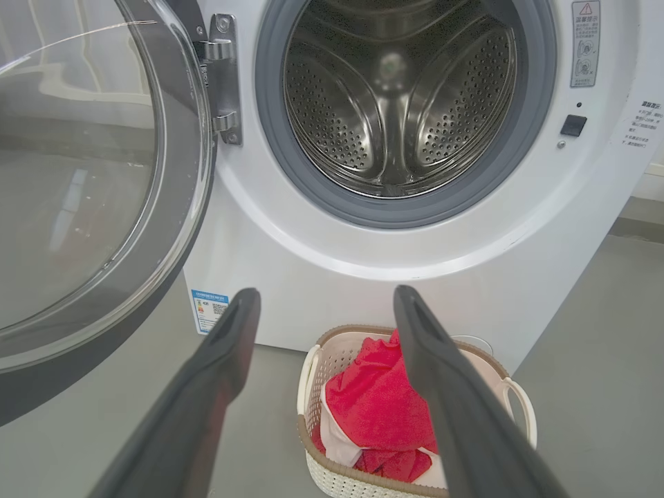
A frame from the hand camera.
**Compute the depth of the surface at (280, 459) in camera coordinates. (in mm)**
roughly 512 millimeters

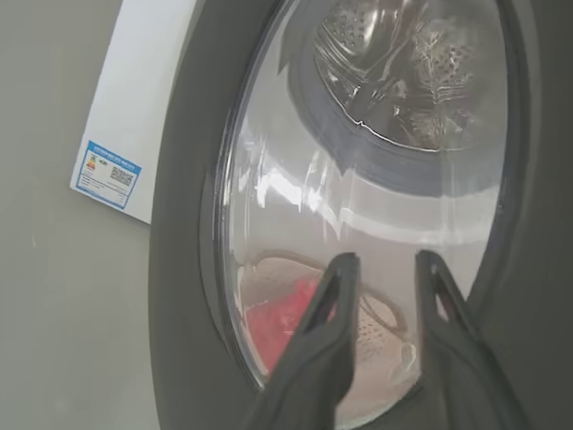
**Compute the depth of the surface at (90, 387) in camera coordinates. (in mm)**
roughly 644 millimeters

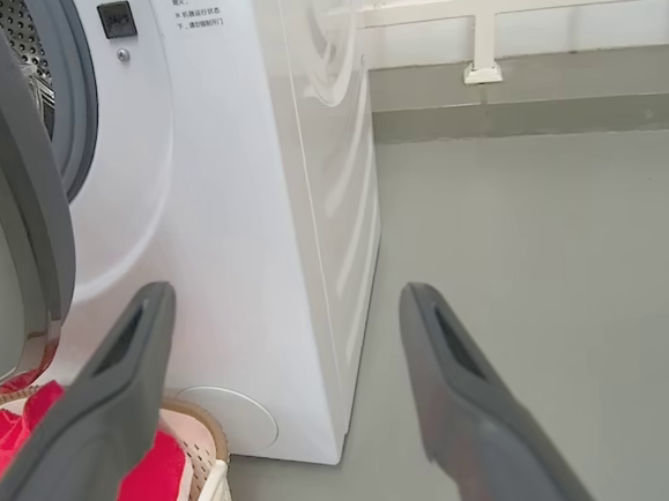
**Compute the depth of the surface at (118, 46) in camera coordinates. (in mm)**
roughly 387 millimeters

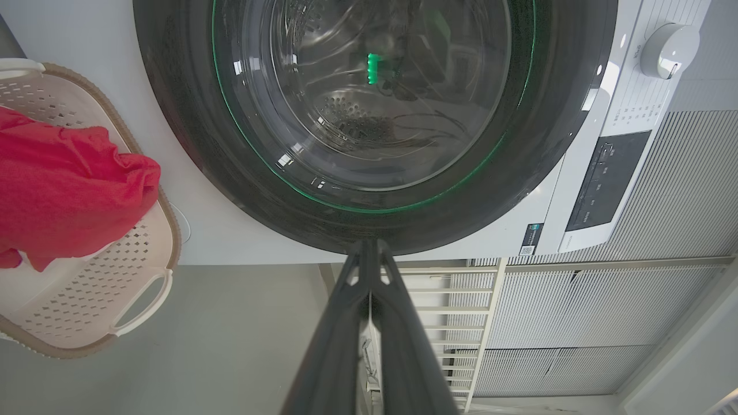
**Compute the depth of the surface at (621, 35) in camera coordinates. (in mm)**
roughly 324 millimeters

